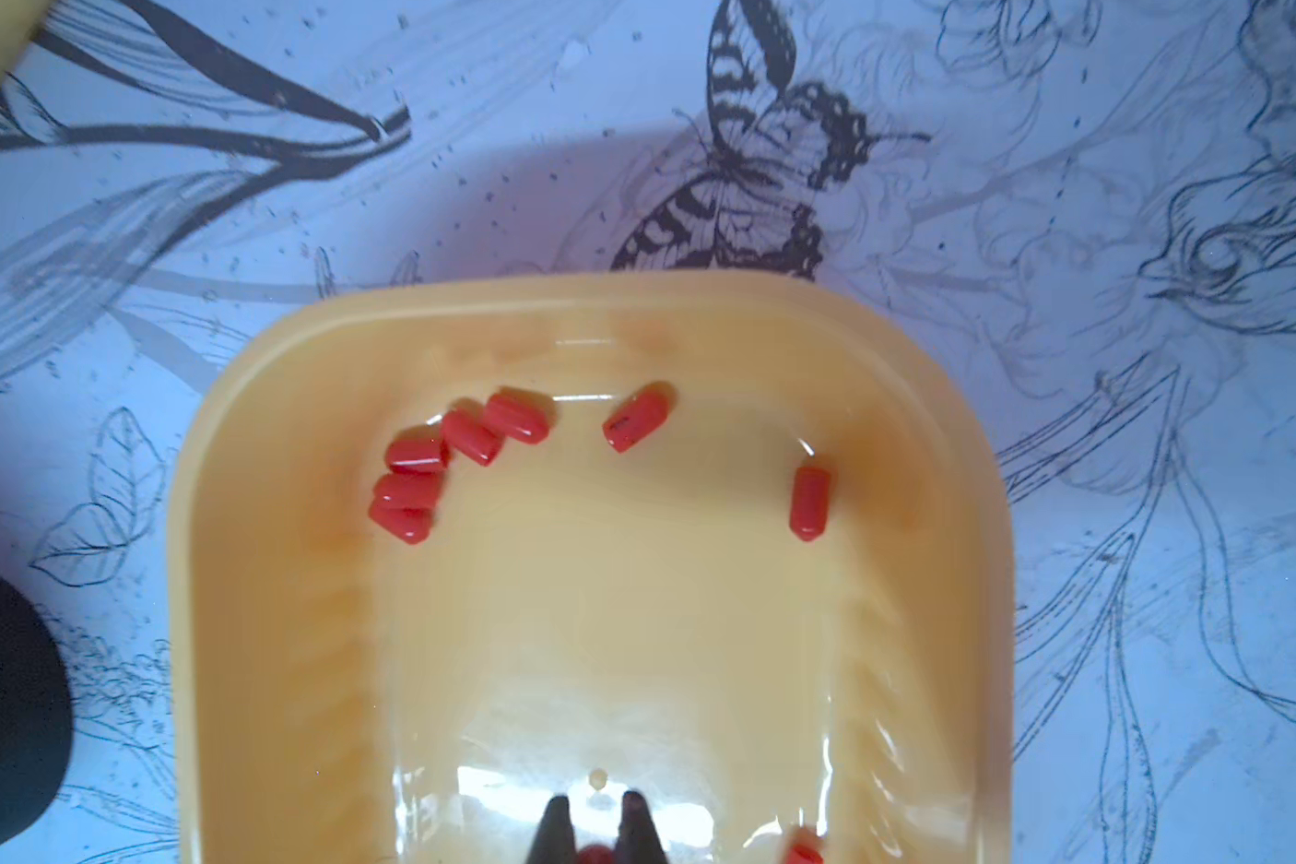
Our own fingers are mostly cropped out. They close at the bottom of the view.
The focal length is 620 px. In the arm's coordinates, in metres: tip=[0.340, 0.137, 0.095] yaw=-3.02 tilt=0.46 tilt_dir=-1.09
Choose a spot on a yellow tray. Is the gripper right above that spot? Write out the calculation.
Yellow tray: at (586, 625)
Going straight down, the gripper lands at: (647, 653)
Gap right in the image: about -0.018 m
Gap up in the image: about 0.007 m
Image right, in the arm's axes = (cos(yaw), sin(yaw)) = (cos(-3.02), sin(-3.02)) = (-0.993, -0.121)
Image up, in the arm's axes = (-sin(yaw), cos(yaw)) = (0.121, -0.993)
Move = gap right * image right + gap up * image up = -0.018 * (-0.993, -0.121) + 0.007 * (0.121, -0.993) = (0.019, -0.005) m
New position = tip + move = (0.340, 0.137) + (0.019, -0.005) = (0.359, 0.132) m
Distance to move = sqrt(0.019^2 + (-0.005)^2) = 0.01965 m
Lined up (within 0.02 m)? 0.01965 < 0.02, so yes
